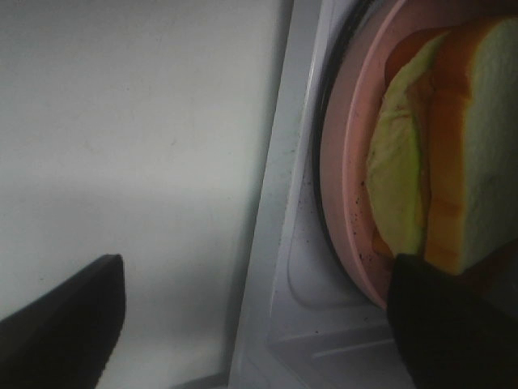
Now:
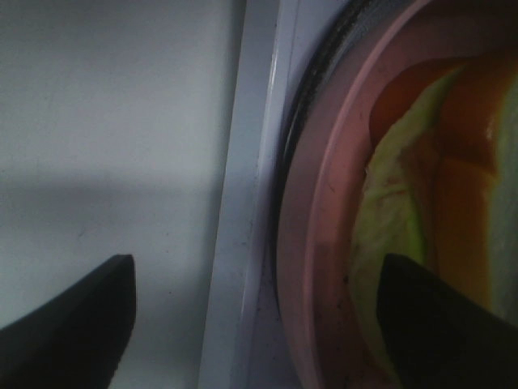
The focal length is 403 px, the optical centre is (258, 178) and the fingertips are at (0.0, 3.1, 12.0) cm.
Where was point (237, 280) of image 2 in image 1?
[286, 177]
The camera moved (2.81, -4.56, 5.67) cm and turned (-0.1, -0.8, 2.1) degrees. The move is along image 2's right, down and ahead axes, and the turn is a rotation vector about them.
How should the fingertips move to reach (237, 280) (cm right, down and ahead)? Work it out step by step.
Same point in image 1: (286, 177)
Lens distortion: small
Corrected for the turn = (286, 177) rotated by (0.1, 0.8, -2.1) degrees = (292, 175)
Disparity in y = 175 - 280 = -105 px
Pixels from centre = 175 - 178 = -3 px
Depth = (focal length * move down - pixels from centre * move ahead) / disparity = (403 * (-4.56) - (-3) * 5.67) / (-105) = (-1837.68 - (-17.01)) / (-105) = -1820.67 / (-105) = 17.3 cm
Right of the camera = (x - centre x) * depth / focal length = (237 - 258) * 17.3 / 403 = -0.9 cm
Down from the camera = (y - centre y) * depth / focal length = (280 - 178) * 17.3 / 403 = 4.4 cm
Offset = (right, down, depth) - fingertips = (-0.9, 4.4, 17.3) - (0.0, 3.1, 12.0) = (-0.9, 1.3, 5.3) cm
Between the fingers? no
